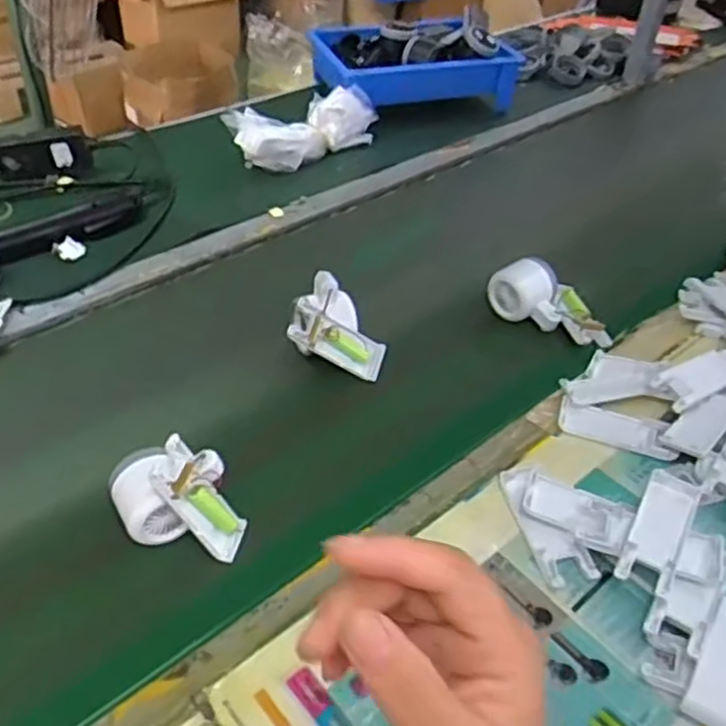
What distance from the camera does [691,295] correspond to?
79.2cm

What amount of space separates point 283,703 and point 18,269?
581 mm

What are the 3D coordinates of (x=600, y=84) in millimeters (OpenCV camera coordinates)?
(420, -491, 1311)

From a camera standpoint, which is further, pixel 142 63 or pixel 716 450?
pixel 142 63

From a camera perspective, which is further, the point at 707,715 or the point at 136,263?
the point at 136,263

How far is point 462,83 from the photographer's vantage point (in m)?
1.164

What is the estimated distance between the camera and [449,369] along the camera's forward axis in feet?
2.385

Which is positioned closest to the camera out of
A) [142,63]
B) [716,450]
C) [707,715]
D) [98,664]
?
[707,715]

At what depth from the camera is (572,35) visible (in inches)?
54.49

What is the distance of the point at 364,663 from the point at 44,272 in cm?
72.8

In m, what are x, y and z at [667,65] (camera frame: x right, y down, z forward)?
(0.569, -0.556, 1.390)

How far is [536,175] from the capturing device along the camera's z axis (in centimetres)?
106.9

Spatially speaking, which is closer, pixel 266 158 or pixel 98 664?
pixel 98 664

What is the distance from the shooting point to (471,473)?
63.1cm

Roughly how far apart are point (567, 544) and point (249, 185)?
2.325 feet

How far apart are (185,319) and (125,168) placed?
30.9 cm

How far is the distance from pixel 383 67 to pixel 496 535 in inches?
31.61

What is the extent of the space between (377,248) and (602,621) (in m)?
0.475

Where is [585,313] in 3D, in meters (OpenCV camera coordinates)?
(0.236, -0.053, 0.789)

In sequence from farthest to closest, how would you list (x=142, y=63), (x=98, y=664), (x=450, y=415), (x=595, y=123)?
(x=142, y=63)
(x=595, y=123)
(x=450, y=415)
(x=98, y=664)

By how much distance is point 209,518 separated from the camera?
0.567 m

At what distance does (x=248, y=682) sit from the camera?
487 mm

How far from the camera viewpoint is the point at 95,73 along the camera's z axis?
2.605 m
